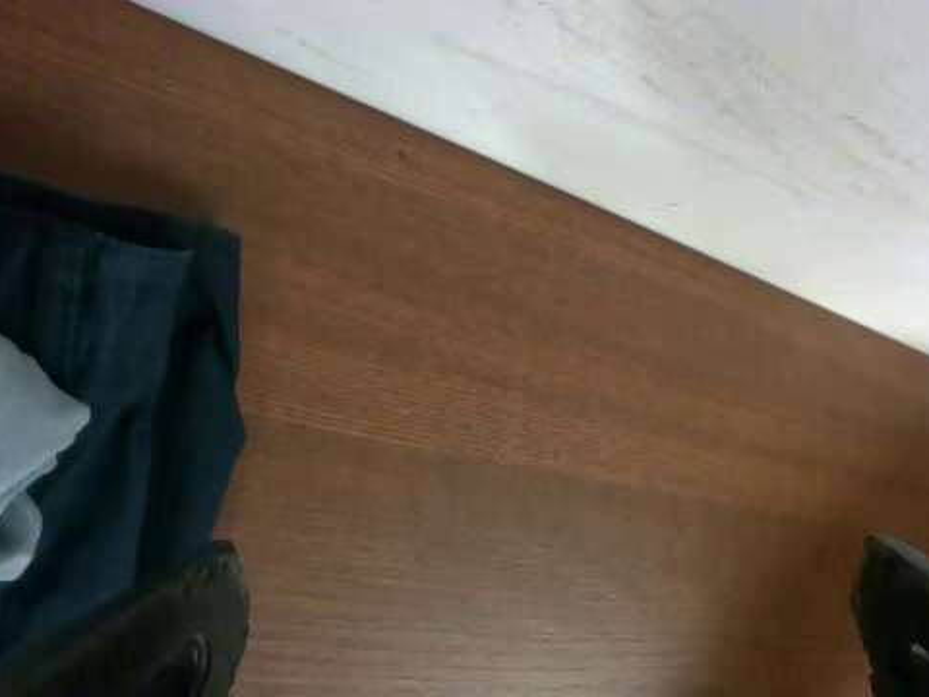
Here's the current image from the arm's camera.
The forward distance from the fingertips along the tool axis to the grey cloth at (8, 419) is 6cm.
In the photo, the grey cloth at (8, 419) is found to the left of the gripper.
